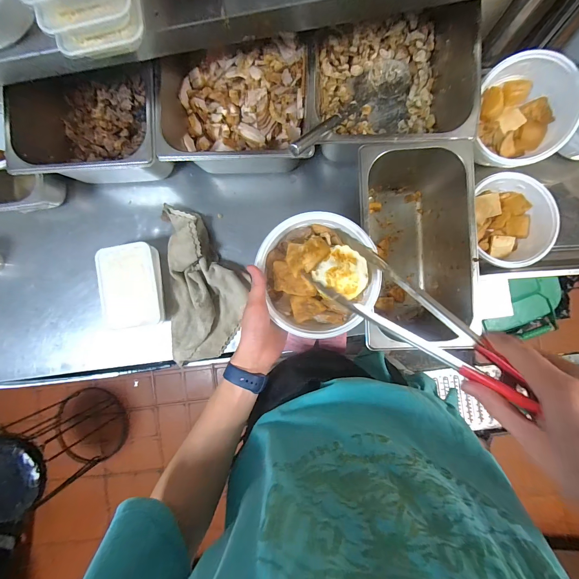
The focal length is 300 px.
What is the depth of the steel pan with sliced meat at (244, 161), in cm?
55.3
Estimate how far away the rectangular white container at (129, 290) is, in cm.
60.9
